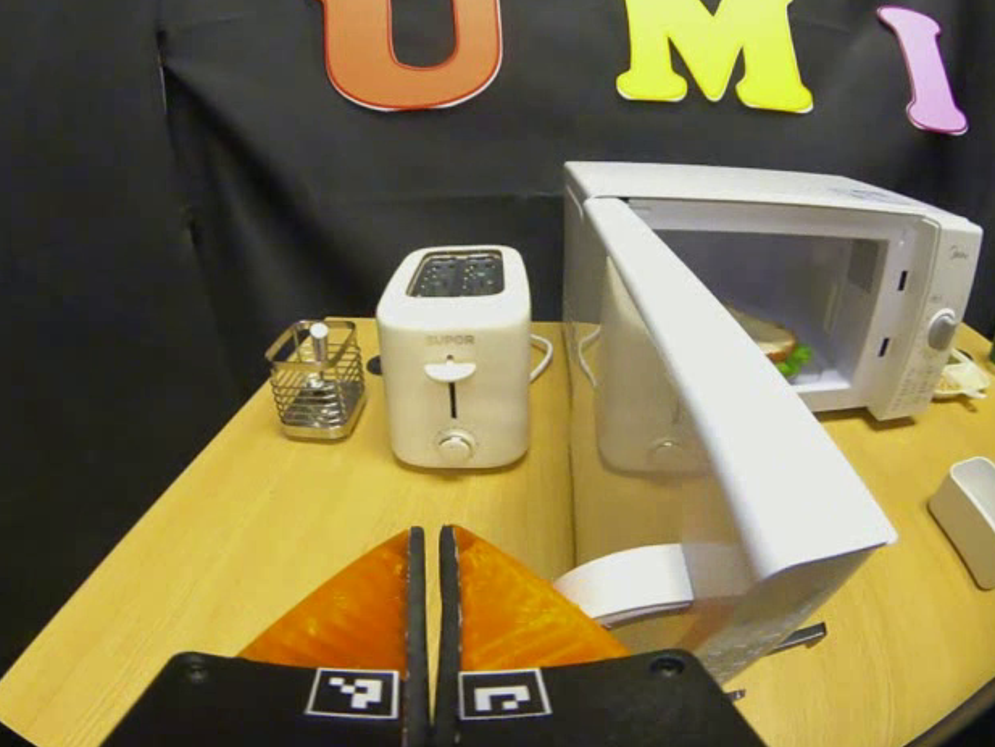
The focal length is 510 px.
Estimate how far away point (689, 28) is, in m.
0.624
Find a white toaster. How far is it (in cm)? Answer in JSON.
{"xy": [453, 305], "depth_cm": 38.0}
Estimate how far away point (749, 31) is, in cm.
60.4
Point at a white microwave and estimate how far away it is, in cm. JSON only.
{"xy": [732, 523], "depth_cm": 8.7}
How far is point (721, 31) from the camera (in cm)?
61.5
